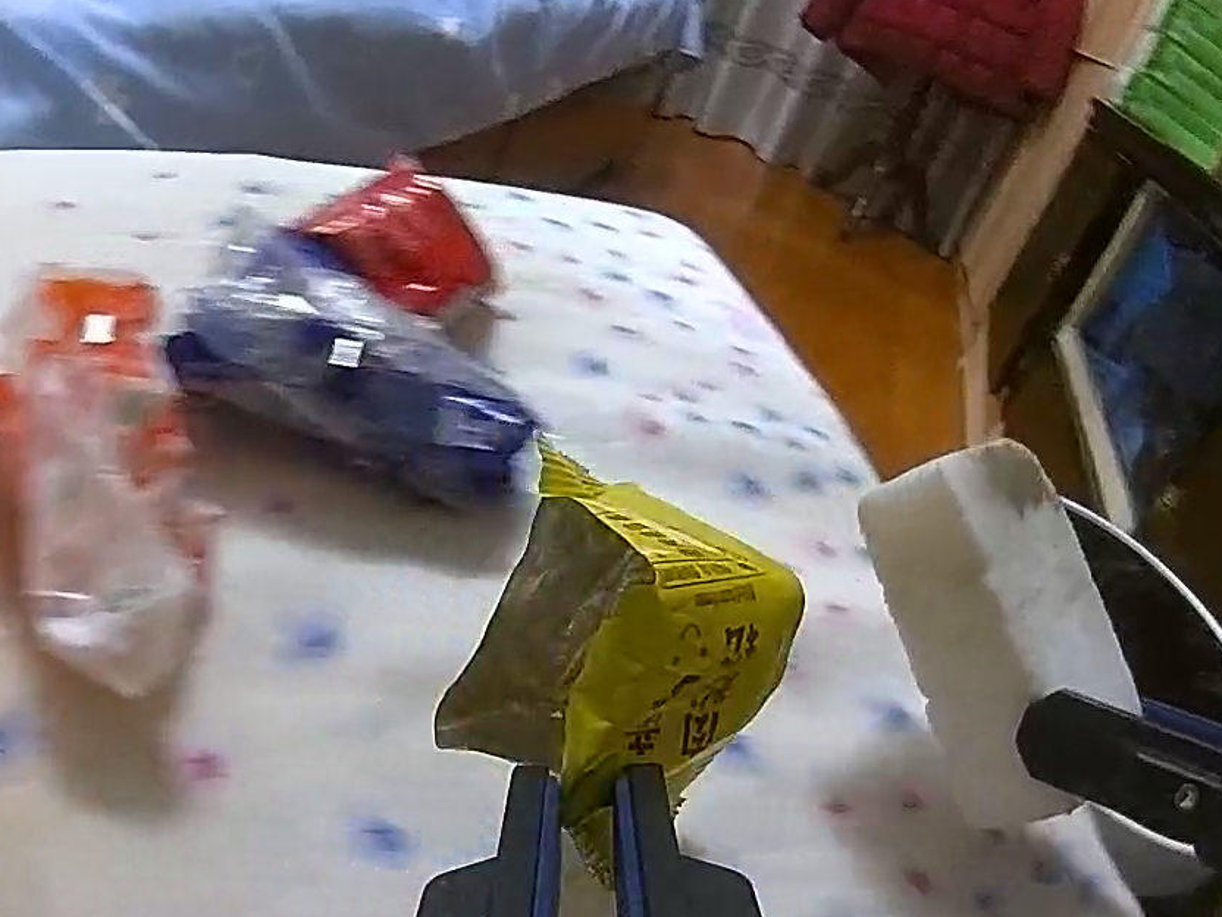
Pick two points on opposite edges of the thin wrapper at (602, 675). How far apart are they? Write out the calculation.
True span ≈ 4.0 cm
Endpoints: (493, 618), (727, 740)
Apparent span = √((727 − 493)² + (740 − 618)²) = 264 px
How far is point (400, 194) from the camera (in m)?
0.29
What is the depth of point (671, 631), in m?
0.12
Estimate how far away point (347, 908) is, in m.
0.17
